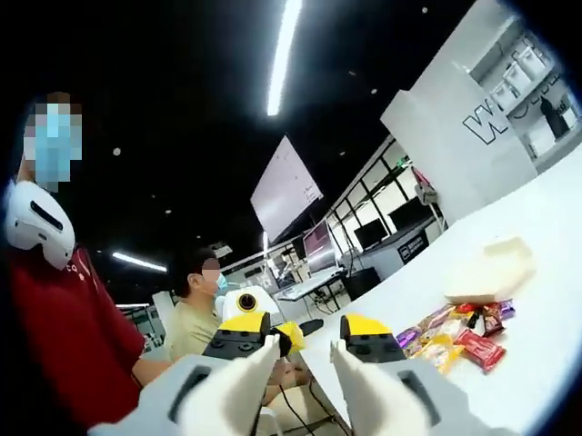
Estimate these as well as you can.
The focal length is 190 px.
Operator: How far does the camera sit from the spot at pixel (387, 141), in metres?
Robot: About 3.390 m
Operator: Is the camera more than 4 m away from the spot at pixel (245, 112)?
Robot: No
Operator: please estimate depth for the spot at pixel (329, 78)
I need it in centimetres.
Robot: About 176.4 cm
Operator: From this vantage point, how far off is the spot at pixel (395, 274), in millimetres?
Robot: About 746 mm
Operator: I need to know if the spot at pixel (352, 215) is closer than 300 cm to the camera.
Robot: No
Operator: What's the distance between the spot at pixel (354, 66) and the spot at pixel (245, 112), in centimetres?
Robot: About 143.5 cm
